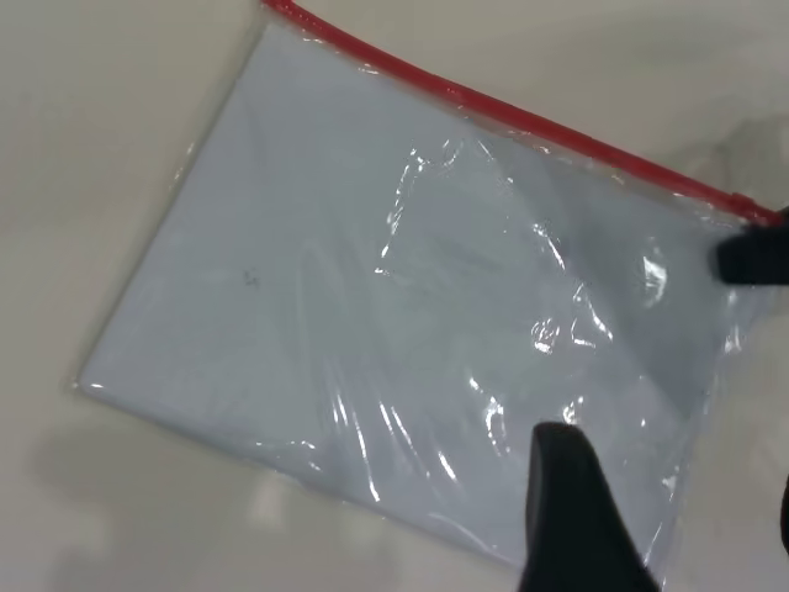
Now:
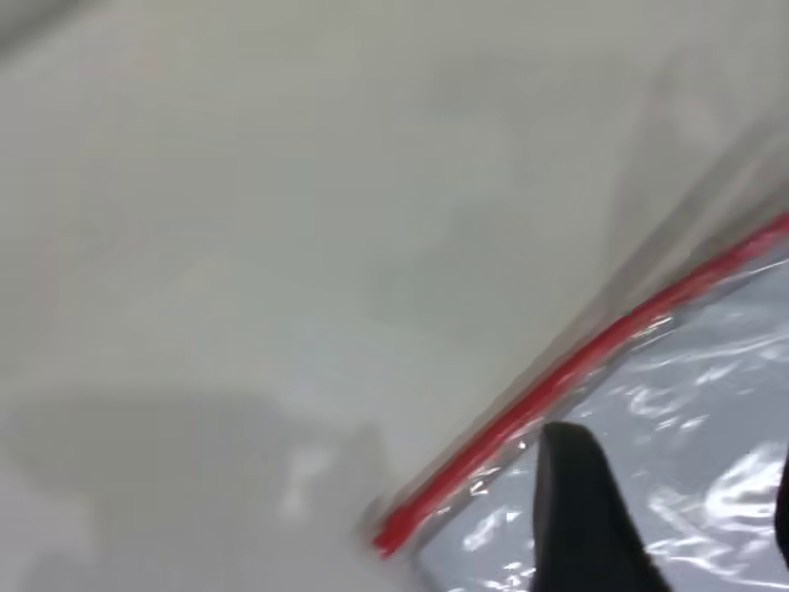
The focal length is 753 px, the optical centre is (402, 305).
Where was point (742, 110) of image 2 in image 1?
[641, 77]
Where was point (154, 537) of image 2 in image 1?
[95, 179]
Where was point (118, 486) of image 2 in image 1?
[85, 136]
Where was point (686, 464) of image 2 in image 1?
[501, 306]
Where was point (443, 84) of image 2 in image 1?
out of view
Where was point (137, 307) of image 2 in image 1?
[145, 29]
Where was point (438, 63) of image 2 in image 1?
out of view
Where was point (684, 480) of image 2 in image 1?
[496, 317]
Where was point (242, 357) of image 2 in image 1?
[203, 91]
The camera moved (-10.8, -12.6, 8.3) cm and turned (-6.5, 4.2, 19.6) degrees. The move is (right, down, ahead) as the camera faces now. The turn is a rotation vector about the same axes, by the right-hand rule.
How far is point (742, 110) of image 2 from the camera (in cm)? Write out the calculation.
In image 1: (641, 77)
Lens distortion: small
Without the rotation = (641, 77) rotated by (6.5, -4.2, -19.6) degrees = (485, -75)
Shift in x = 485 - 742 = -257 px
Pixels from centre = 485 - 402 = 83 px
Depth = (focal length · move right - pixels from centre · move ahead) / shift = (753 · (-10.8) - 83 · 8.3) / (-257) = (-8132.4 - 688.9) / (-257) = -8821.3 / (-257) = 34.3 cm
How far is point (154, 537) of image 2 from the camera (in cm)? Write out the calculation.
In image 1: (95, 179)
Lens distortion: small
Without the rotation = (95, 179) rotated by (6.5, -4.2, -19.6) degrees = (-18, 212)
Shift in y = 212 - 537 = -325 px
Pixels from centre = 212 - 305 = -93 px
Depth = (focal length · move down - pixels from centre · move ahead) / shift = (753 · (-12.6) - (-93) · 8.3) / (-325) = (-9487.8 - (-771.9)) / (-325) = -8715.9 / (-325) = 26.8 cm
